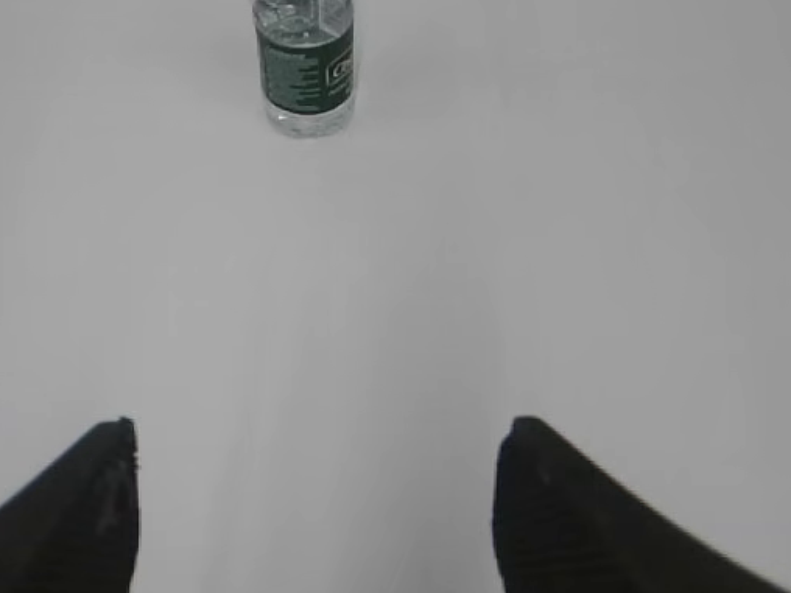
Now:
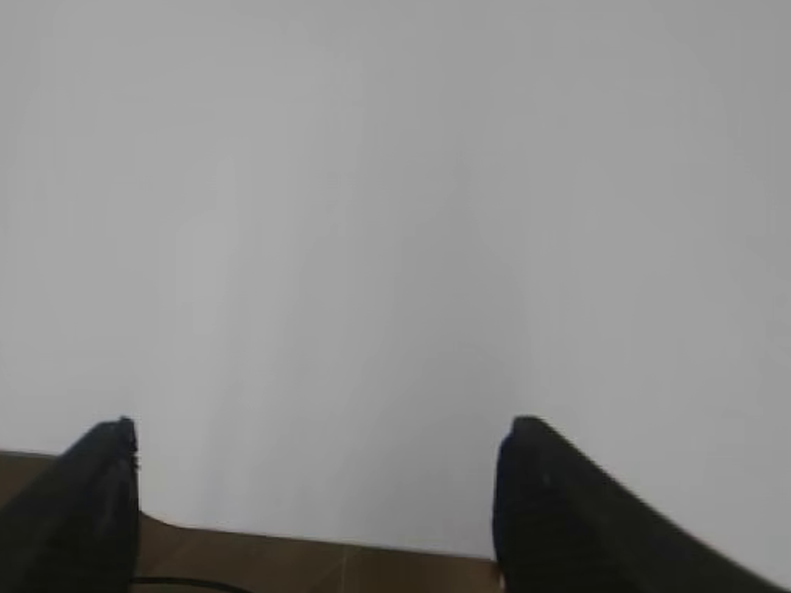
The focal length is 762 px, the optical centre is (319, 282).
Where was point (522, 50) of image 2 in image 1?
[488, 226]
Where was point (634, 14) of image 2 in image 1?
[585, 197]
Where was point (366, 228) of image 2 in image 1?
[351, 383]
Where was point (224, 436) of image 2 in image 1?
[218, 581]
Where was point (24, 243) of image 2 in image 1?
[41, 392]
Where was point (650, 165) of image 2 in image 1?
[601, 333]
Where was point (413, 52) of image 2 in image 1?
[393, 224]
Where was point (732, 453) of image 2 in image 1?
out of view
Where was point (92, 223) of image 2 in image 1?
[104, 374]
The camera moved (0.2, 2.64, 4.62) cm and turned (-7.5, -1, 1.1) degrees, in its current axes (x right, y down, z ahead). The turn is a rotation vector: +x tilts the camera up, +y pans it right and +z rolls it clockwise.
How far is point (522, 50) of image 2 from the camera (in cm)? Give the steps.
Same point in image 1: (488, 226)
Lens distortion: small
With the camera's turn undone = (488, 226) rotated by (7.5, 1, -1.1) degrees = (503, 120)
Shift in y = 120 − 50 = 70 px
Pixels from centre = 120 − 282 = -162 px
Depth = (focal length × move down − pixels from centre × move ahead) / shift = (762 × 2.64 − (-162) × 4.62) / 70 = (2011.68 − (-748.44)) / 70 = 2760.12 / 70 = 39.4 cm
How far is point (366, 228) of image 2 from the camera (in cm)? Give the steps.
Same point in image 1: (351, 383)
Lens distortion: small
With the camera's turn undone = (351, 383) rotated by (7.5, 1, -1.1) degrees = (365, 282)
Shift in y = 282 − 228 = 54 px
Pixels from centre = 282 − 282 = 0 px
Depth = (focal length × move down − pixels from centre × move ahead) / shift = (762 × 2.64 − 0 × 4.62) / 54 = (2011.68 − 0) / 54 = 2011.68 / 54 = 37.3 cm
